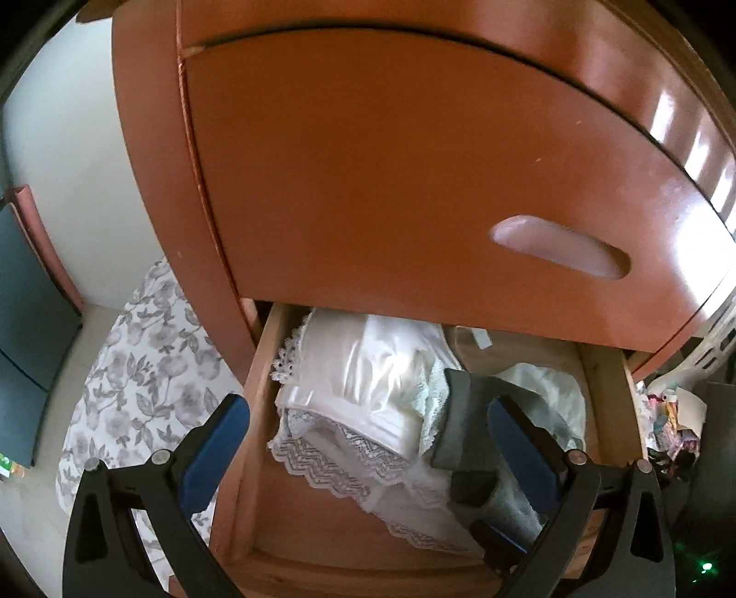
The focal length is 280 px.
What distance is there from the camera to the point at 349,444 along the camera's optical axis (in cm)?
17.3

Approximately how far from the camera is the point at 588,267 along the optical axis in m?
0.121

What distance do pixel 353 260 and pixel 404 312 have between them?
46 mm

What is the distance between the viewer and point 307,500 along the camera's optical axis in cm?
17.9

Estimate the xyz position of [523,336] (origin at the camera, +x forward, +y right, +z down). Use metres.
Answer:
(0.292, 0.179, 0.023)

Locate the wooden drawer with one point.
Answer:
[239, 460]

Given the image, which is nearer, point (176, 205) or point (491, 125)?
point (491, 125)

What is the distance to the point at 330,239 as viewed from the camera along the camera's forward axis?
0.430ft

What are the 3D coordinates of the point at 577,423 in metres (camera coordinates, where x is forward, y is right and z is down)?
(0.203, 0.199, 0.102)

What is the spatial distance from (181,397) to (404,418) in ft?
1.269

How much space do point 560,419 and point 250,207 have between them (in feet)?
0.882

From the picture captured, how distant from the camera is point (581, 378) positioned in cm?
26.6

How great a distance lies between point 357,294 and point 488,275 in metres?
0.073

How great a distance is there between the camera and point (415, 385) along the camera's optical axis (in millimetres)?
187

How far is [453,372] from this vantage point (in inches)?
8.19

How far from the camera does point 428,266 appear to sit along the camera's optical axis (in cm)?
13.8

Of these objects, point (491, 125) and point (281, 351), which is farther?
point (281, 351)
